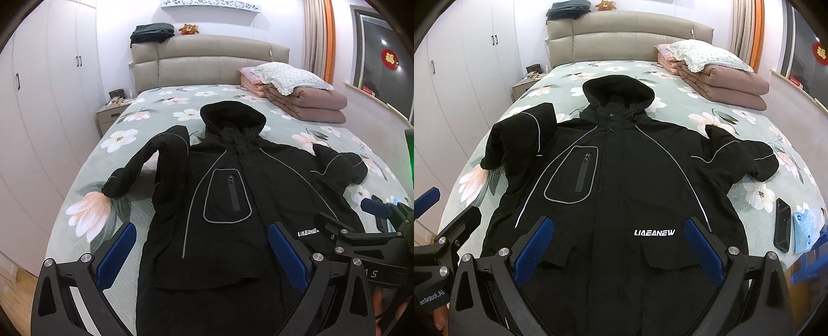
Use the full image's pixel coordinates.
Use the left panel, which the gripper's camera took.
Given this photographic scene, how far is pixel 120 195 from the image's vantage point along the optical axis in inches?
14.83

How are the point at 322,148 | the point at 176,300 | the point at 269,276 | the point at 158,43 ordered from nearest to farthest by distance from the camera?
the point at 176,300
the point at 269,276
the point at 322,148
the point at 158,43

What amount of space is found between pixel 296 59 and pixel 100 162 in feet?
8.615

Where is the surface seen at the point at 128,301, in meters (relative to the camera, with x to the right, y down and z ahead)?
(-0.140, 0.232, 0.203)

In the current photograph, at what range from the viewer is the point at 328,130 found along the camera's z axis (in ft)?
2.585

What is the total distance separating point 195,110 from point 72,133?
4.047 ft

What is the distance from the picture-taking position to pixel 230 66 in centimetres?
149.1

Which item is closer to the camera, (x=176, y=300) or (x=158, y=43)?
(x=176, y=300)

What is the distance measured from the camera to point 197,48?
1.351 m

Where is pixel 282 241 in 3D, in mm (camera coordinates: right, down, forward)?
(51, 42, 89)

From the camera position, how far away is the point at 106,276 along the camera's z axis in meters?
0.063

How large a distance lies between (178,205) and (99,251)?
0.270 m

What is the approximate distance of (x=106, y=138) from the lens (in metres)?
0.685

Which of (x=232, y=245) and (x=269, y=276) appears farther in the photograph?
(x=232, y=245)

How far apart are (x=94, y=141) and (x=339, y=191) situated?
82.70 inches

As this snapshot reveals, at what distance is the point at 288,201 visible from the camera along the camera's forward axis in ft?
1.179

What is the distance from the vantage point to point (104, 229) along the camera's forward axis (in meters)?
0.322
